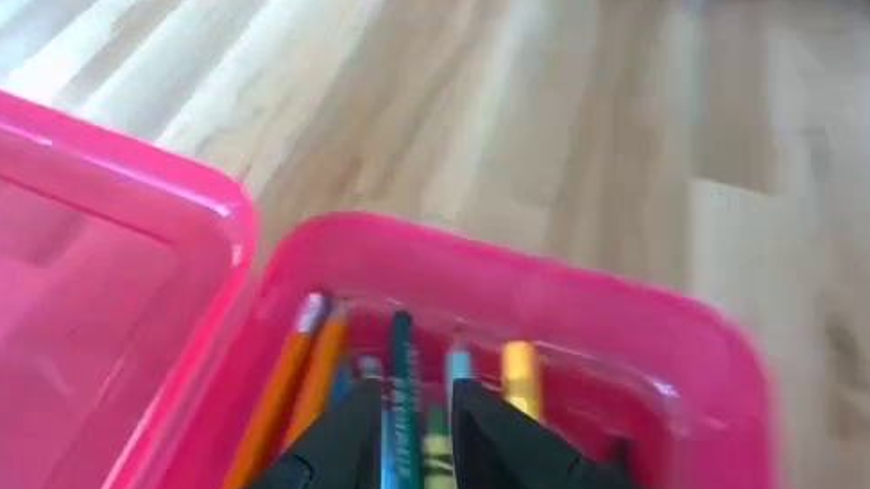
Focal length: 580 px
(1) How far does the orange pencil at (278, 393) sit to either side of the jaws?
Solution: 38 mm to the left
(2) The gripper tips — how far from the yellow pen at (520, 359)?
Solution: 77 mm
(3) 70 mm forward along the gripper axis — would that still leave it short of the orange pencil at (278, 393)?
Solution: no
